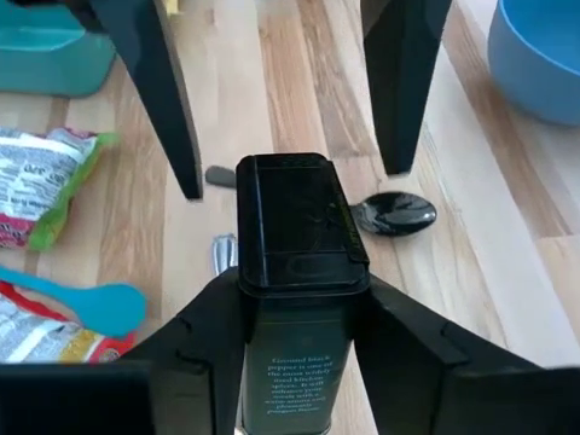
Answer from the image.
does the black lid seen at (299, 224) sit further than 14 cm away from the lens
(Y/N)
N.

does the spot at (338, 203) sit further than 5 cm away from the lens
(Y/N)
Y.

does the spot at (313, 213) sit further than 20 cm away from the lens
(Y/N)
N.

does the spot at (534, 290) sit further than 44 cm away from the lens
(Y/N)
N.

